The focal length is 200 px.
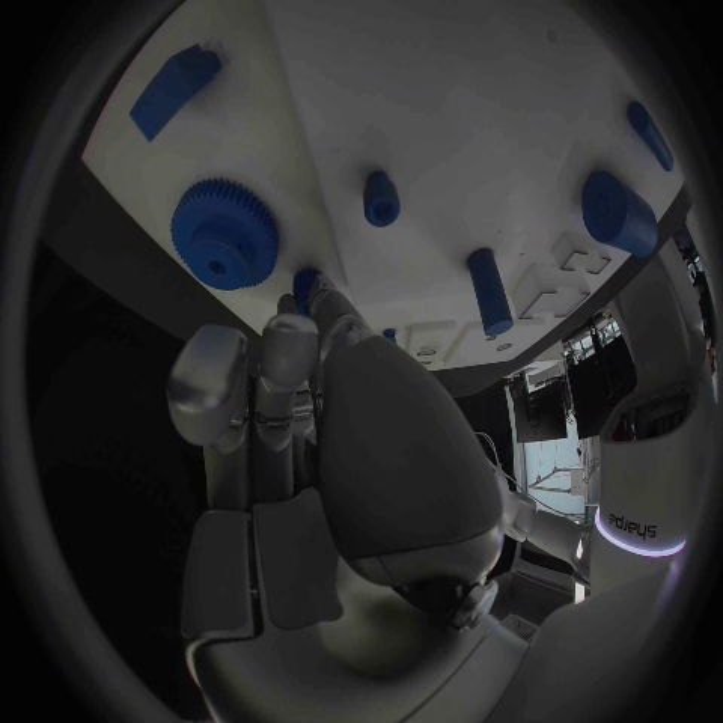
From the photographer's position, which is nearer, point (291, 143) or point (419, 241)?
point (291, 143)

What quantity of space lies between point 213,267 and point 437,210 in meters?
0.117

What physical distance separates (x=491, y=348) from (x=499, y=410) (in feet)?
4.382

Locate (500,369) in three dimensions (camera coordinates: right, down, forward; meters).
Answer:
(0.325, 0.016, 0.390)

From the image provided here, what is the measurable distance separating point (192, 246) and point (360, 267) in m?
0.093

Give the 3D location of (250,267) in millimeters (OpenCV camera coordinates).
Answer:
(-59, -41, 97)

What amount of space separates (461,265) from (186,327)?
270 millimetres

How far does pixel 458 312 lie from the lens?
181 mm

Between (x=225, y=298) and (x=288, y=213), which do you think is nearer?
(x=288, y=213)

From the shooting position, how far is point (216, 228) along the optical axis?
7.5 cm

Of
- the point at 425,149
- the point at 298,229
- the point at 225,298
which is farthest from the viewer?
the point at 225,298

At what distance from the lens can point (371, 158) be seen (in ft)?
0.196

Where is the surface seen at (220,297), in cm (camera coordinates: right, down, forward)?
(-11.3, -4.2, 14.2)

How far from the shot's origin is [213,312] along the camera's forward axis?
163 millimetres

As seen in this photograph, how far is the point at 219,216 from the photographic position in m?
0.073

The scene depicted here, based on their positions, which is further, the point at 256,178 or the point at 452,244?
the point at 452,244

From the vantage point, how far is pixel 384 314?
182 mm

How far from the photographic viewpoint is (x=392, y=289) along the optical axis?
0.130 m

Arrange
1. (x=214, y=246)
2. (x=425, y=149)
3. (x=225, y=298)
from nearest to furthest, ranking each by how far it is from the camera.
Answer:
(x=425, y=149) → (x=214, y=246) → (x=225, y=298)

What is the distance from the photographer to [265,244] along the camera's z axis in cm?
9.3

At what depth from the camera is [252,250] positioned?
9.2cm

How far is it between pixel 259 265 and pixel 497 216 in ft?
0.422

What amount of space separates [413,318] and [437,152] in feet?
0.463
